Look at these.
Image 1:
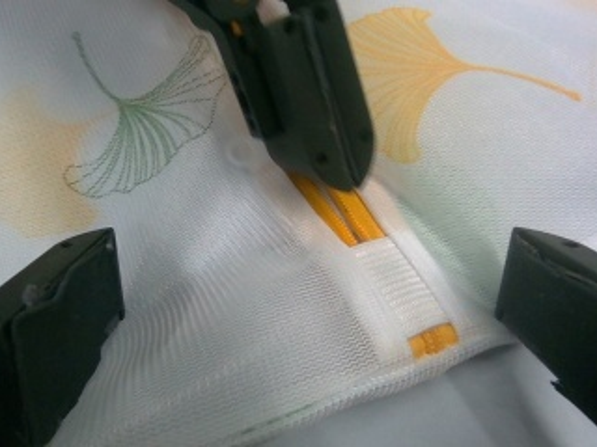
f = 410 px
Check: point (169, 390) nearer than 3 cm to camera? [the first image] no
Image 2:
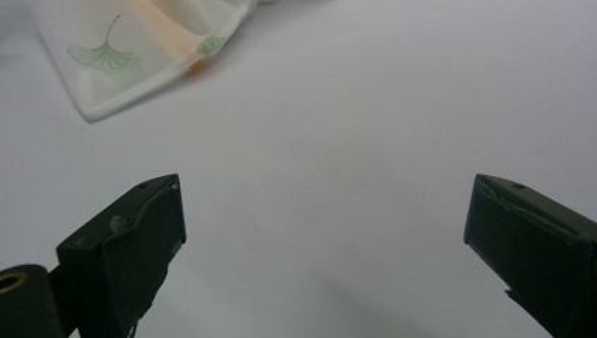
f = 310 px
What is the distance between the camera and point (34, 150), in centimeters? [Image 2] Looks like 21.9 cm.
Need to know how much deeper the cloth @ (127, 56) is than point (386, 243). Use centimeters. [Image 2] Depth difference is 9.6 cm.
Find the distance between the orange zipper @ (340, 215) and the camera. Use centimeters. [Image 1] Approximately 10.0 cm.
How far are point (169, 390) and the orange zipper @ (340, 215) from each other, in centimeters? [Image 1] Somewhere around 5.4 cm.
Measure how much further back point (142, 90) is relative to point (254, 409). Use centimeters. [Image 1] I'd say 5.3 cm.
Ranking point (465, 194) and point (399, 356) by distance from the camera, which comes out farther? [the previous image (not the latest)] My answer is point (465, 194).
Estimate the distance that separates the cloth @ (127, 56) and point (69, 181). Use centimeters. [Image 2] It's about 12.2 cm.
